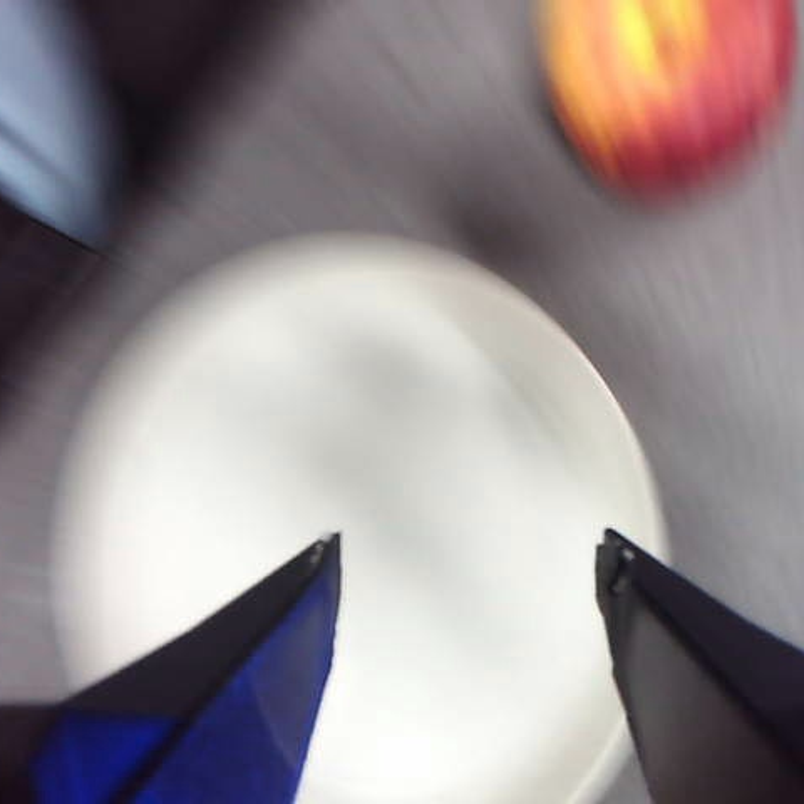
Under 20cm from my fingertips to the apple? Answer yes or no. Yes.
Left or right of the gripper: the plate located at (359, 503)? Left.
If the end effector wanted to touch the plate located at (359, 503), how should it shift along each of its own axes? Left by 4.0cm, down by 5.9cm, forward by 13.1cm.
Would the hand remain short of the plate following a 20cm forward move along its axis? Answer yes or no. No.
